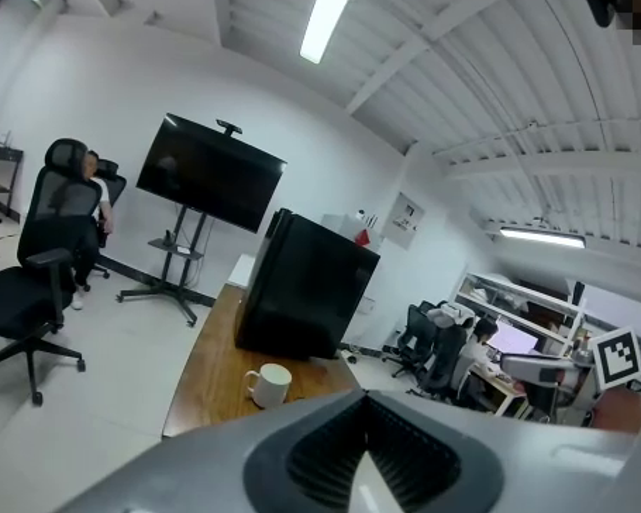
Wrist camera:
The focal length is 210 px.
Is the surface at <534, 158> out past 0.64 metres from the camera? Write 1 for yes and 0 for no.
1

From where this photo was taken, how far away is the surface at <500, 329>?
1.94 metres

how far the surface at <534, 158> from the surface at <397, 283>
2.11 metres

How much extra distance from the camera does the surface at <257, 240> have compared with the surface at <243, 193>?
0.41 metres

